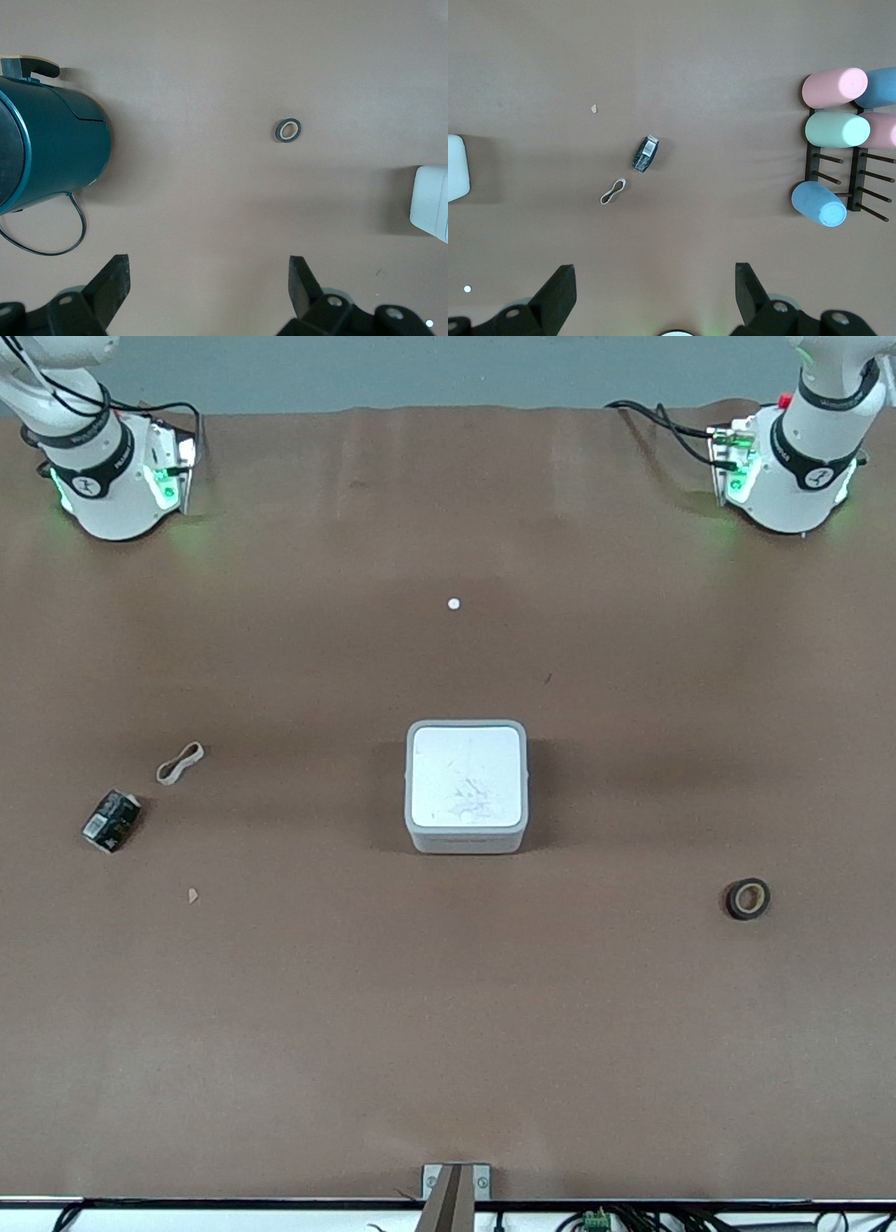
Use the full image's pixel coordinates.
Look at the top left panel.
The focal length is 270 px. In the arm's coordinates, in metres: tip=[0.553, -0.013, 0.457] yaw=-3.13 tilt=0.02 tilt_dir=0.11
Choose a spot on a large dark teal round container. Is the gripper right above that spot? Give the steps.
Large dark teal round container: at (48, 140)
Spot straight below the gripper: (225, 180)
Offset right in the image ≈ -0.266 m
Offset up in the image ≈ 0.093 m
Image right, in the arm's axes = (cos(yaw), sin(yaw)) = (cos(-3.13), sin(-3.13)) = (-1.000, -0.012)
Image up, in the arm's axes = (-sin(yaw), cos(yaw)) = (0.012, -1.000)
Move = offset right · image right + offset up · image up = -0.266 · (-1.000, -0.012) + 0.093 · (0.012, -1.000) = (0.267, -0.090) m
Goal = tip + move = (0.553, -0.013) + (0.267, -0.090) = (0.820, -0.103) m
Length of the move = √(0.267² + (-0.090)²) = 0.282 m
Lined up (within 0.02 m)? 0.282 ≥ 0.02, so no
